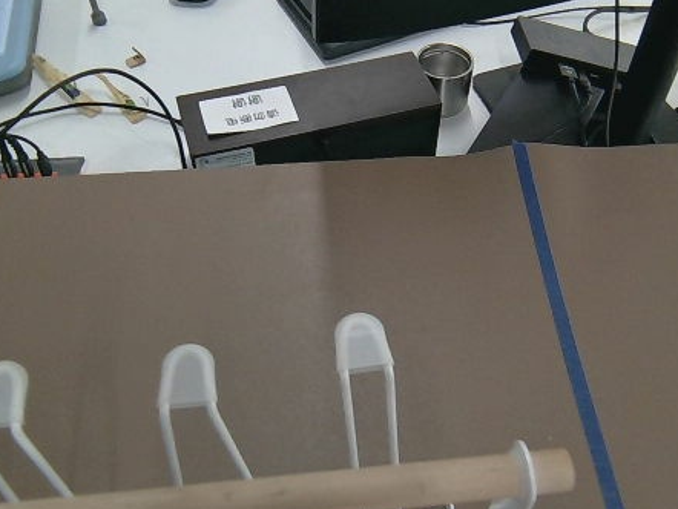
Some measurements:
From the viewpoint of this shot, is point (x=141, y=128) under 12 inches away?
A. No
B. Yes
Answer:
A. No
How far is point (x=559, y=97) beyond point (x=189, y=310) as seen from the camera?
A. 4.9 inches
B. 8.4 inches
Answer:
B. 8.4 inches
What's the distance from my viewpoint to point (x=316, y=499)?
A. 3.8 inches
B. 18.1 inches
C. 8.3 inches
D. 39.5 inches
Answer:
C. 8.3 inches
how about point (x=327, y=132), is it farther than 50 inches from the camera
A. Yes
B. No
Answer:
B. No
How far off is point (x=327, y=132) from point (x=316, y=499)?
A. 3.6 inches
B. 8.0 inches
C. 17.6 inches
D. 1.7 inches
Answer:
C. 17.6 inches
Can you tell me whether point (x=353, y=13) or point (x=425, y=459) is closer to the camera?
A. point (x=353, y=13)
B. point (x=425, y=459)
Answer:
B. point (x=425, y=459)
